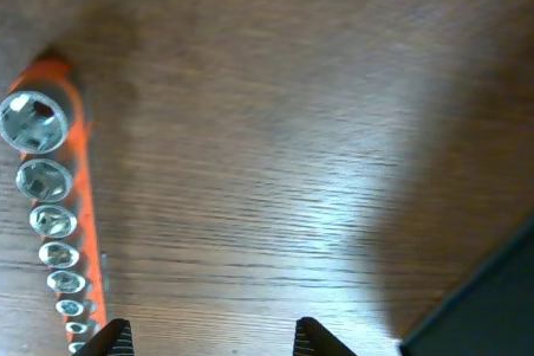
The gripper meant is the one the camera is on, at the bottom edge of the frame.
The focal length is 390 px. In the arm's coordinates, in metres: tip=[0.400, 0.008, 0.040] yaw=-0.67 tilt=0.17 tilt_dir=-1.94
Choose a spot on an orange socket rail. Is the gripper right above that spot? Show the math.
Orange socket rail: at (51, 71)
Spot straight below the gripper: (206, 213)
Offset right in the image ~ -0.039 m
Offset up in the image ~ 0.053 m
Image right, in the arm's axes = (cos(yaw), sin(yaw)) = (cos(-0.67), sin(-0.67)) = (0.784, -0.621)
Image up, in the arm's axes = (-sin(yaw), cos(yaw)) = (0.621, 0.784)
Move = offset right * image right + offset up * image up = -0.039 * (0.784, -0.621) + 0.053 * (0.621, 0.784) = (0.002, 0.066) m
Goal = tip + move = (0.400, 0.008) + (0.002, 0.066) = (0.402, 0.074) m
Length of the move = sqrt(0.002**2 + 0.066**2) = 0.066 m
Lined up (within 0.02 m)? 0.066 >= 0.02, so no
